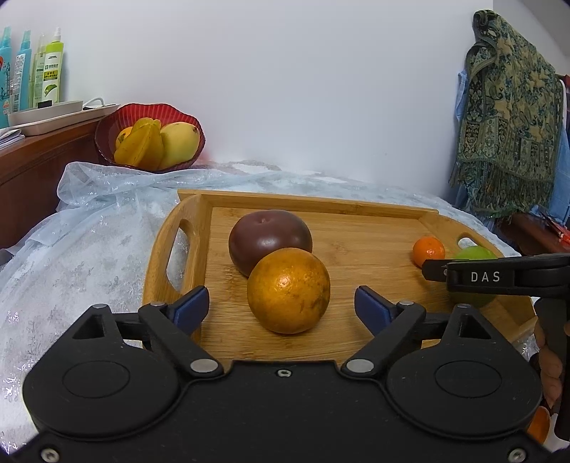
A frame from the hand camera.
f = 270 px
In camera coordinates, point [486, 306] has a depth of 20.7 centimetres.
Looking through the camera, point [483, 65] is about 49.9 centimetres away.
Out of point [356, 164] and point [156, 100], closest to the camera is point [156, 100].
The distance between the camera and point [286, 159] comes out to 65.3 centimetres.
Seen from the camera, point [317, 131] lies at a depth of 62.9 centimetres.
The segment joining point [156, 100] and point [356, 164] has a length of 53.8 centimetres.
From point [486, 306] to point [286, 159] it is 55.0 centimetres.
A string stretched from point [483, 65] to point [441, 204] would measure 47.1 centimetres.
